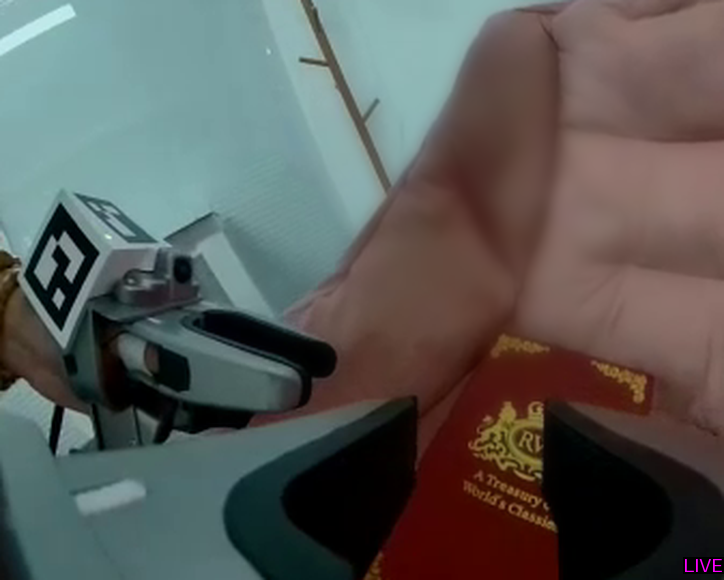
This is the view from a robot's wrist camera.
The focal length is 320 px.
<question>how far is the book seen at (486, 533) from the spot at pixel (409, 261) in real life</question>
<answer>Roughly 0.277 meters</answer>
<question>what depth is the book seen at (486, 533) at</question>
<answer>Roughly 0.219 meters</answer>
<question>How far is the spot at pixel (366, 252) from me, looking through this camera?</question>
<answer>Roughly 0.396 meters</answer>
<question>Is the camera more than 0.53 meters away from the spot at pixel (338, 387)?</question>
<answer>No</answer>
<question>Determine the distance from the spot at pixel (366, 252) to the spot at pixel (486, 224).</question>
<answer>Roughly 0.152 meters</answer>
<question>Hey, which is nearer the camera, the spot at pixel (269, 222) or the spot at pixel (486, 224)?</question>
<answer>The spot at pixel (486, 224)</answer>
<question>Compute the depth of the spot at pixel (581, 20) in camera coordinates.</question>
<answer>Roughly 0.242 meters</answer>
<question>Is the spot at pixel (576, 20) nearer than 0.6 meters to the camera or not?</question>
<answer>Yes</answer>
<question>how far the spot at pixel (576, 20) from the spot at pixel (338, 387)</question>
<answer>Roughly 0.506 meters</answer>
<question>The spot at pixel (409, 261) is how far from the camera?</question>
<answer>Roughly 0.369 meters</answer>
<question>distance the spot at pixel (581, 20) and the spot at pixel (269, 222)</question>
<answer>Roughly 1.214 meters</answer>
